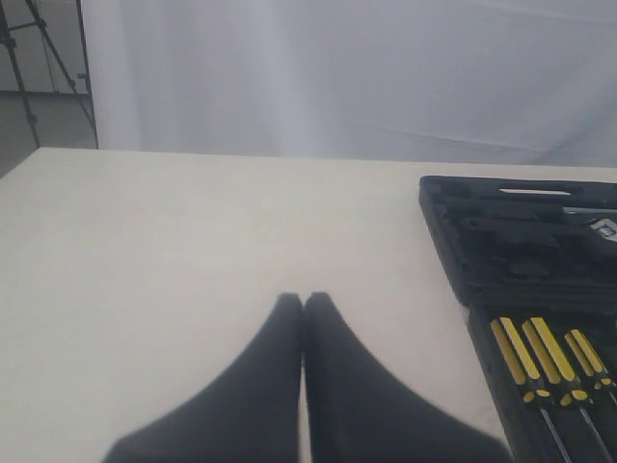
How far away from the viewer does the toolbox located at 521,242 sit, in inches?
17.9
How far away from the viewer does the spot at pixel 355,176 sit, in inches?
25.2
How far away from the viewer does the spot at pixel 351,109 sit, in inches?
40.0
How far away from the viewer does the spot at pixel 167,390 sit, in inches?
12.9
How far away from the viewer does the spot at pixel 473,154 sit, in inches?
43.5
